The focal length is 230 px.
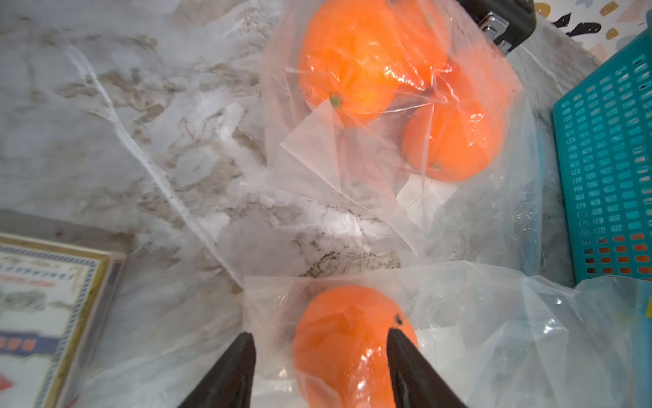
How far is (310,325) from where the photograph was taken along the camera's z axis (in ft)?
0.398

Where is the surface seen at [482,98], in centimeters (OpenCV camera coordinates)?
(10.1, -6.7, 14.4)

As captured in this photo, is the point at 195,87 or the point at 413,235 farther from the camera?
the point at 413,235

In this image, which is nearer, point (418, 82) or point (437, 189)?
point (418, 82)

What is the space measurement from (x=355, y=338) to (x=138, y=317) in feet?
0.389

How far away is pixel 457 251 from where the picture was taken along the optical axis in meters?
0.217

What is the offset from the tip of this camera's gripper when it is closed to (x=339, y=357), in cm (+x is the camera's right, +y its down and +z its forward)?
(0.8, 1.3, 1.1)

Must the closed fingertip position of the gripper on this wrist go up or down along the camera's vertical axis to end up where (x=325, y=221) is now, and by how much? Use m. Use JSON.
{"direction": "up", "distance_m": 0.044}

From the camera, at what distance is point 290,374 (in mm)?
148

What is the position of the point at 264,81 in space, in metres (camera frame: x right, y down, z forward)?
(-0.045, -0.095, 0.177)

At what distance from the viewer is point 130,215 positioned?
0.433 ft

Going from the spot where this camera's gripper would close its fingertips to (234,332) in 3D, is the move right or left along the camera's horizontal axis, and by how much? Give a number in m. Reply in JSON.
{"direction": "left", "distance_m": 0.054}

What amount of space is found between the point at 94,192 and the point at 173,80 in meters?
0.081

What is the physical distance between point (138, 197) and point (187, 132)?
0.048 meters

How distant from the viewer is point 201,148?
0.500 ft

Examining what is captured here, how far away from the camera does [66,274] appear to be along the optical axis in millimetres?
106

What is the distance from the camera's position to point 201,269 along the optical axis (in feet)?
0.461

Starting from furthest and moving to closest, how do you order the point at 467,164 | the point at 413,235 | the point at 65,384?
the point at 413,235 > the point at 467,164 > the point at 65,384

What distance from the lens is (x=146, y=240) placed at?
0.436 ft

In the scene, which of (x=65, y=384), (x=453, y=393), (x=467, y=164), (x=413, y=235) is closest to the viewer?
(x=453, y=393)

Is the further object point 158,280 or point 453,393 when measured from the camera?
point 158,280

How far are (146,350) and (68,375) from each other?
0.029 m

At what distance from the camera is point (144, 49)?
15.0 cm

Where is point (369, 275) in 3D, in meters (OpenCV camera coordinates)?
(0.037, 0.047, 0.180)

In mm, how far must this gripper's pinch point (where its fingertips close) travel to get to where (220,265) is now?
83

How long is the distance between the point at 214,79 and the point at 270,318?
161 millimetres
